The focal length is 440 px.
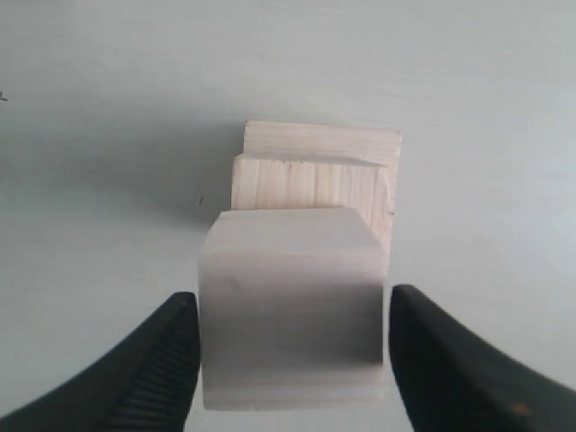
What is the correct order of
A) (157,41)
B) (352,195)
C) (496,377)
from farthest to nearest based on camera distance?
(157,41) > (352,195) > (496,377)

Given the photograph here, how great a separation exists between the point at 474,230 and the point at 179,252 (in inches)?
8.17

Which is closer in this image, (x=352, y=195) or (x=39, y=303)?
(x=352, y=195)

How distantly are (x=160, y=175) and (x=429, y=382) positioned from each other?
0.246 m

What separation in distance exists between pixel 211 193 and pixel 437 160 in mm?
157

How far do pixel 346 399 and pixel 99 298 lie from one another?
24.5 cm

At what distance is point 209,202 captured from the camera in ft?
1.005

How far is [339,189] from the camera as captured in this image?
170mm

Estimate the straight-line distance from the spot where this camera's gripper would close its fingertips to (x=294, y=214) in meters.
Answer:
0.045

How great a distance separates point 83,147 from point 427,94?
9.20 inches

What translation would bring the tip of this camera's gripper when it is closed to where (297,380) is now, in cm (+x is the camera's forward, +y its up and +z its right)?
(0.0, -1.5, 0.1)

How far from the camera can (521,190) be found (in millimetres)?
309

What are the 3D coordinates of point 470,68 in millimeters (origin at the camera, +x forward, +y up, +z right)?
(296, 86, 121)

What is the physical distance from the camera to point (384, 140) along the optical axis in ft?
0.738

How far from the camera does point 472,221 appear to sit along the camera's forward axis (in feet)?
1.024

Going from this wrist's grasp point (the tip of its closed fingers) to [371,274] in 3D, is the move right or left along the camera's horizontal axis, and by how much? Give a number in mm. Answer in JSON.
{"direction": "right", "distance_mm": 20}

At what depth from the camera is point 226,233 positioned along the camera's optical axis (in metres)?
0.129

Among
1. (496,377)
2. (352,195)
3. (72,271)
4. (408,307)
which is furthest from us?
(72,271)

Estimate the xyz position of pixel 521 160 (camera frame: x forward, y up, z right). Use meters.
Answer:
(0.306, 0.026, 0.161)

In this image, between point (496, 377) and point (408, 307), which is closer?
point (496, 377)

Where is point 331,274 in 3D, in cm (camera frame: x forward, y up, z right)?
(11.5, -2.0, 1.2)

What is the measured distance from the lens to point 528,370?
7.8 centimetres

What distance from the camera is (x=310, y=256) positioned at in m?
0.114

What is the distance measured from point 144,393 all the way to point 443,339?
5.7 cm

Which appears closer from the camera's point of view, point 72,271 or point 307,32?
point 307,32

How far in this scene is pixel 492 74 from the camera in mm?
297

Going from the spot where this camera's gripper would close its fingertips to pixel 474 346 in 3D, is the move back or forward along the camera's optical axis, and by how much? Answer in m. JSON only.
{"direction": "back", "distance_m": 0.035}
